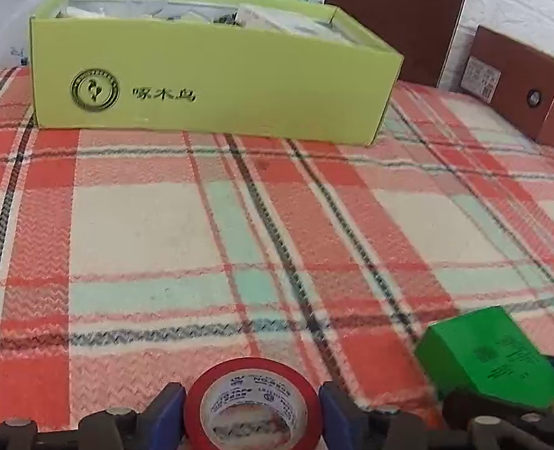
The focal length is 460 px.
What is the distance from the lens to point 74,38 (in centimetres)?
27.3

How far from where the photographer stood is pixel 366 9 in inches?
20.97

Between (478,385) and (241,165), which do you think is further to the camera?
(241,165)

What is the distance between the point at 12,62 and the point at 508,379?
53.6cm

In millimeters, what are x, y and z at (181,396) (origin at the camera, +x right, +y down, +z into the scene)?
(-30, 53, 134)

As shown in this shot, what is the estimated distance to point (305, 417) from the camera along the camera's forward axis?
0.137 m

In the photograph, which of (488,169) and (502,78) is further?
(502,78)

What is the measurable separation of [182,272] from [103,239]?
0.048 meters

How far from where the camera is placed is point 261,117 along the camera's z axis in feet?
1.151

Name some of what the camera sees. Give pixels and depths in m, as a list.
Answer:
- green box (489, 356): 0.190 m
- plaid bedspread (136, 233): 0.240 m

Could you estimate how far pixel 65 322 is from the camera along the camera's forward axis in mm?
182

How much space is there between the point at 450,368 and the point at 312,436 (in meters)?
0.088

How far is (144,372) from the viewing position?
171mm

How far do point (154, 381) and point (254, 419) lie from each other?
0.043 meters

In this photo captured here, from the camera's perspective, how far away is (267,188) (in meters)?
0.299

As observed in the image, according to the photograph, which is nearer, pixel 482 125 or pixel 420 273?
pixel 420 273

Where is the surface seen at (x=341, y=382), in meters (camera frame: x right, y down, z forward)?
(0.028, 0.067, 0.188)

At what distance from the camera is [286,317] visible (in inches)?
8.36
